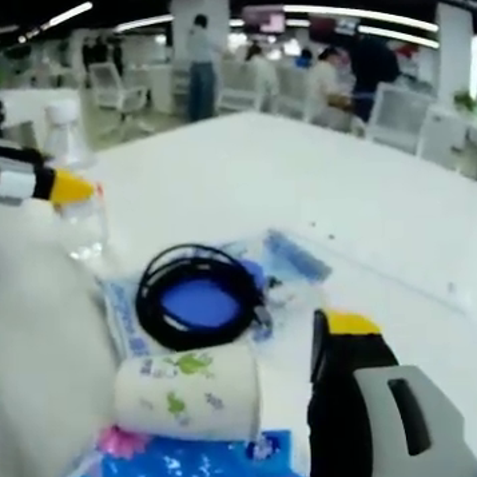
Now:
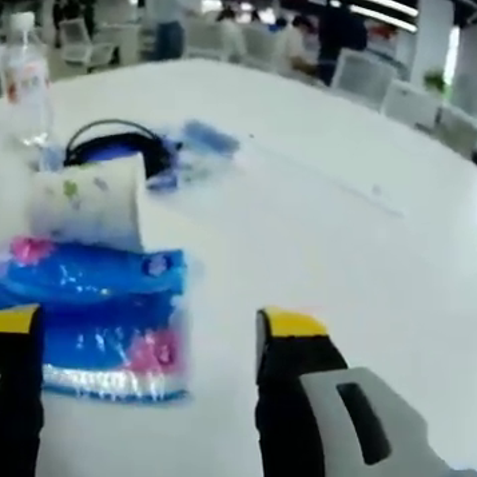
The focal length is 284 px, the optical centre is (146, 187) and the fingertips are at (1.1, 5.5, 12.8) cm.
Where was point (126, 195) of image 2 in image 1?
[247, 412]
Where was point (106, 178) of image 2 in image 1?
[221, 394]
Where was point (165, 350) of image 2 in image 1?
out of view
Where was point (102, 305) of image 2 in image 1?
out of view
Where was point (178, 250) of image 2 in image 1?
[285, 431]
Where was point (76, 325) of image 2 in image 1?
out of view
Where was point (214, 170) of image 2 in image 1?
[304, 303]
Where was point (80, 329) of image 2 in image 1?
out of view
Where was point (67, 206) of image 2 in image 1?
[172, 422]
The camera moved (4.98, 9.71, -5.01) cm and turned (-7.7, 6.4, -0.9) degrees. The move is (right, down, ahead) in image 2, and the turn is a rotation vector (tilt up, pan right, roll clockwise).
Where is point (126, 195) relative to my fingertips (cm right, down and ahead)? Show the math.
In image 1: (247, 412)
Lens distortion: too large to triangulate
Estimated depth ≈ 17.4 cm
Right of the camera = (x − centre x) × depth / focal length = (126 − 146) × 17.4 / 284 = -1.2 cm
Down from the camera = (y − centre y) × depth / focal length = (195 − 187) × 17.4 / 284 = 0.5 cm
From the fingertips = (right, down, depth) − fingertips = (-1.2, 0.5, 17.4) − (1.1, 5.5, 12.8) = (-2.3, -5.0, 4.6) cm
Between the fingers? no
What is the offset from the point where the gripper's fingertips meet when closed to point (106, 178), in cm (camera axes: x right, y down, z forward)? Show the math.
In image 1: (221, 394)
Lens distortion: too large to triangulate
Estimated depth ≈ 18.3 cm
Right of the camera = (x − centre x) × depth / focal length = (106 − 146) × 18.3 / 284 = -2.6 cm
Down from the camera = (y − centre y) × depth / focal length = (178 − 187) × 18.3 / 284 = -0.6 cm
From the fingertips = (right, down, depth) − fingertips = (-2.6, -0.6, 18.3) − (1.1, 5.5, 12.8) = (-3.7, -6.1, 5.5) cm
Between the fingers? no
